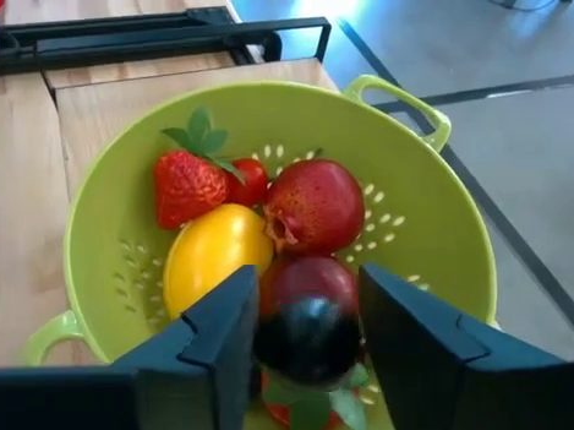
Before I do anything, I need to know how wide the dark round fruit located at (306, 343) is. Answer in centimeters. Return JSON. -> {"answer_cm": 2.3}
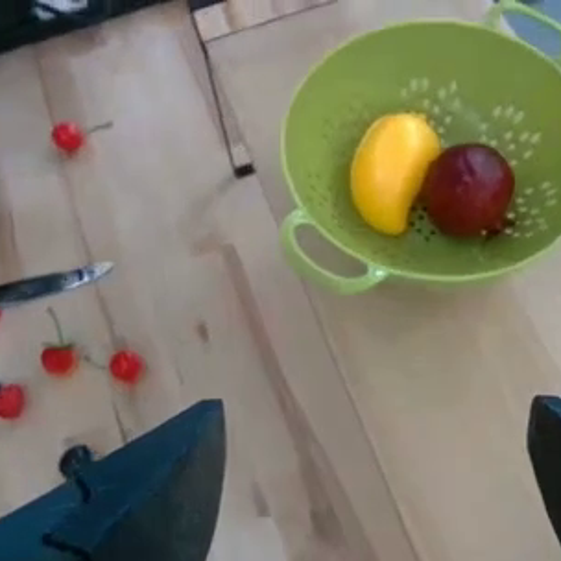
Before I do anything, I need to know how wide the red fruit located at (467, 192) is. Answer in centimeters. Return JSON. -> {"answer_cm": 4.5}
